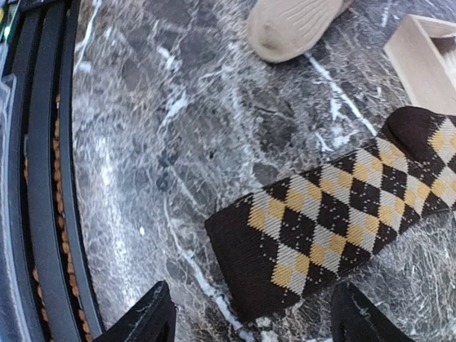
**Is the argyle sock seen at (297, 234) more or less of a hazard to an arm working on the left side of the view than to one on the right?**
Less.

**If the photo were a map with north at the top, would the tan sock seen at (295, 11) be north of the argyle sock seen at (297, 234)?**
Yes.

